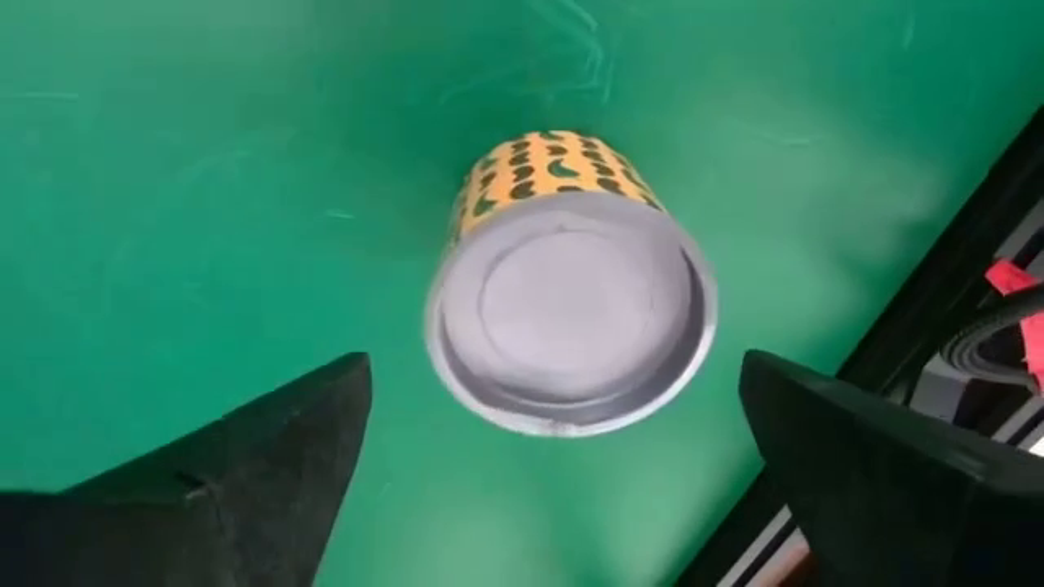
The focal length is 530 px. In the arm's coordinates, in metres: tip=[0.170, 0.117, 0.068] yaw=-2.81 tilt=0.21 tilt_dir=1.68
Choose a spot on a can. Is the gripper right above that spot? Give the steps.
Can: pixel (571, 317)
Spot straight below the gripper: (568, 355)
Gap right in the image ~ 0.000 m
Gap up in the image ~ 0.009 m
Image right, in the arm's axes = (cos(yaw), sin(yaw)) = (cos(-2.81), sin(-2.81)) = (-0.946, -0.326)
Image up, in the arm's axes = (-sin(yaw), cos(yaw)) = (0.326, -0.946)
Move = gap right * image right + gap up * image up = 0.000 * (-0.946, -0.326) + 0.009 * (0.326, -0.946) = (0.003, -0.009) m
Target = tip + move = (0.170, 0.117) + (0.003, -0.009) = (0.173, 0.108) m
Length of the move = sqrt(0.003**2 + (-0.009)**2) = 0.009 m
Lined up (within 0.02 m)? 0.009 < 0.02, so yes
